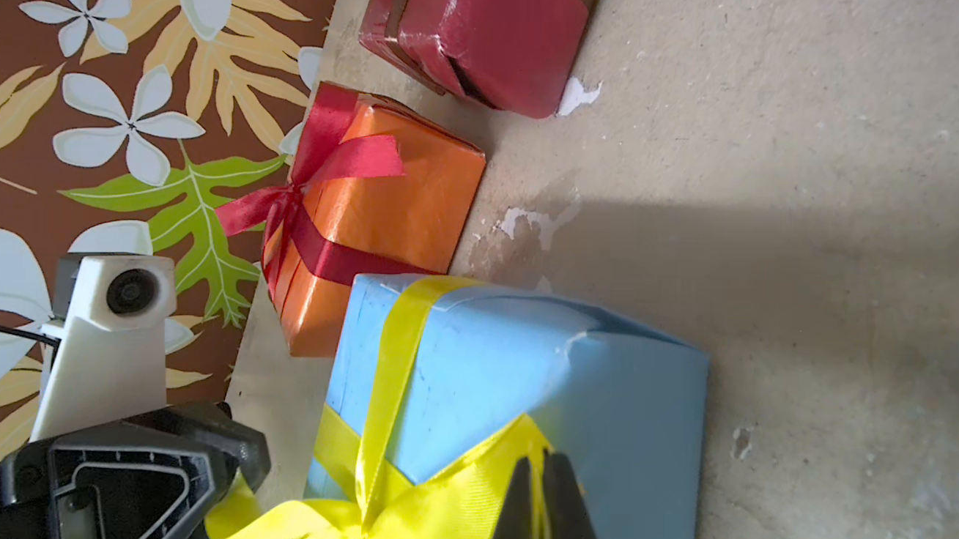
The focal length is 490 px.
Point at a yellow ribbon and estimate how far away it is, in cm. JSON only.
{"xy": [410, 531], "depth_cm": 13.1}
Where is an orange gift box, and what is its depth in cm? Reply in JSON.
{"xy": [371, 208], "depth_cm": 27.0}
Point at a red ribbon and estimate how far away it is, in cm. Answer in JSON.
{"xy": [332, 156], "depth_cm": 27.7}
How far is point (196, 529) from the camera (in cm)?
20.3
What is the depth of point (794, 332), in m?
0.15
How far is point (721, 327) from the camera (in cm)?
17.4
